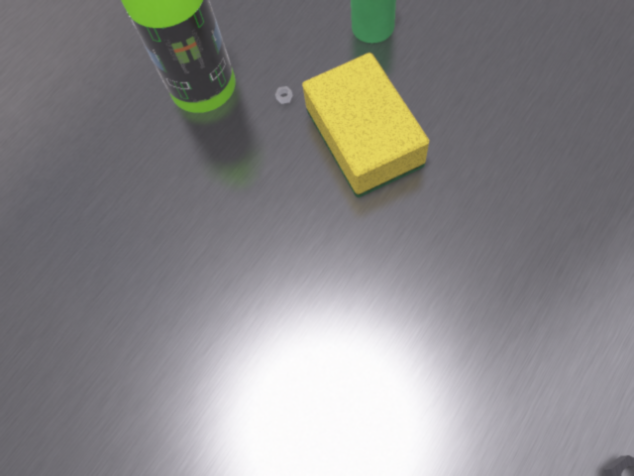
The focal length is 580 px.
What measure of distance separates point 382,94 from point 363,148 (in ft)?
0.17

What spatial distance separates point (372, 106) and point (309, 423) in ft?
0.80

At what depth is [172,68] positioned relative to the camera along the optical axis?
46.2cm

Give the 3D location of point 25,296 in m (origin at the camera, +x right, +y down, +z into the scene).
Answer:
(-0.233, 0.046, 0.463)

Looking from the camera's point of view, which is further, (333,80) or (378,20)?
(378,20)

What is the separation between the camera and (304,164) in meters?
0.49

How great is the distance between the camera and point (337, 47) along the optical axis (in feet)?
1.74

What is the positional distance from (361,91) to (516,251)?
174mm

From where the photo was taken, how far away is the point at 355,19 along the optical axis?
51.3 centimetres

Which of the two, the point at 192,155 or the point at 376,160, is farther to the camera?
the point at 192,155

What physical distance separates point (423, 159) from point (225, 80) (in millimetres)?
184

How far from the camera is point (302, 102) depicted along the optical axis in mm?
512

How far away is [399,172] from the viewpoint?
18.22 inches

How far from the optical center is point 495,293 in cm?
43.2

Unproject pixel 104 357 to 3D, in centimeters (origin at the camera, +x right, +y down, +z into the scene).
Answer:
(-16.1, 9.0, 43.8)

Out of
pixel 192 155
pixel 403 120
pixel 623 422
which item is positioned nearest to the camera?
pixel 623 422

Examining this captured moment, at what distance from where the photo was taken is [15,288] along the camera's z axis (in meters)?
0.47

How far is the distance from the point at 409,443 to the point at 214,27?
344 mm

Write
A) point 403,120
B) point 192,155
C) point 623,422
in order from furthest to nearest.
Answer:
point 192,155 > point 403,120 > point 623,422

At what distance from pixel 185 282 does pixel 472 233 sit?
22.8cm

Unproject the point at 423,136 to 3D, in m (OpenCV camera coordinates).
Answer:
(0.081, -0.078, 0.442)

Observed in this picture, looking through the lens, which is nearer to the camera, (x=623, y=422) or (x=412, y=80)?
(x=623, y=422)

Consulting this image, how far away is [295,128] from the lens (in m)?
0.50
